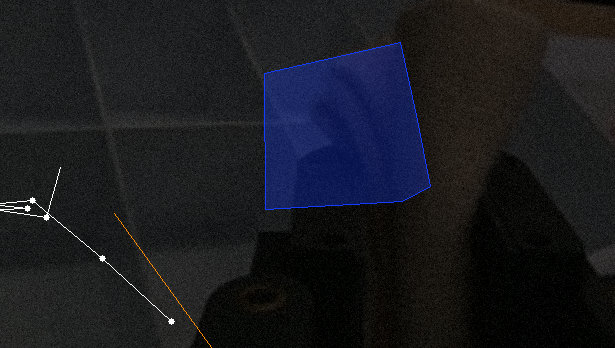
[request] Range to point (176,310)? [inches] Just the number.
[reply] 9.1
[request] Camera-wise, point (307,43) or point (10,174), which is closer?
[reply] point (10,174)
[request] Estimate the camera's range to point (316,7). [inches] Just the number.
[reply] 11.7
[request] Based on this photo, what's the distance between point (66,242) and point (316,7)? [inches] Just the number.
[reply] 5.9
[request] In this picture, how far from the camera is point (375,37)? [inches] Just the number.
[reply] 12.6
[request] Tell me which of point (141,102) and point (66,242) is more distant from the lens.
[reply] point (141,102)
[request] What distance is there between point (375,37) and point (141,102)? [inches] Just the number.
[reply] 4.6
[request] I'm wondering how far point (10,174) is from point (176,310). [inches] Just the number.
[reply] 2.8
